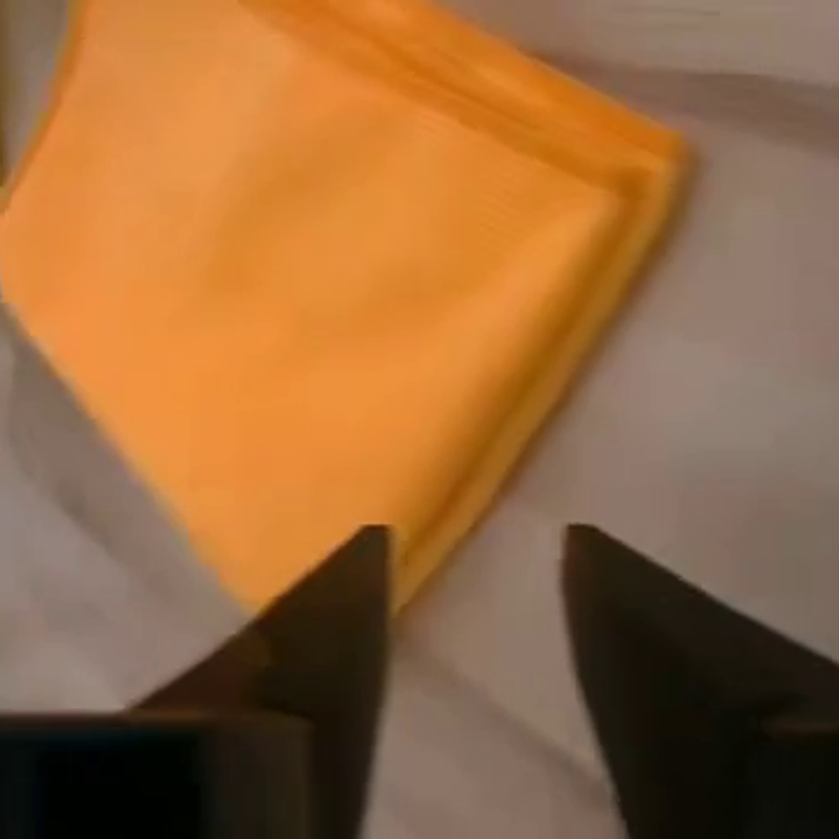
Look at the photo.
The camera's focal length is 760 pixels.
Operator: Please estimate how far the orange towel located at [332, 217] lies ahead of the gripper tips along its pointing axis. (Unit: inches) Answer in a sentence.
Robot: Along the gripper's pointing direction, the orange towel located at [332, 217] lies ahead of the fingertips by 4 inches.
Operator: The orange towel located at [332, 217], left of the hand or right of it? Answer in a sentence.
Robot: The side of the gripper that the orange towel located at [332, 217] is on is the left.
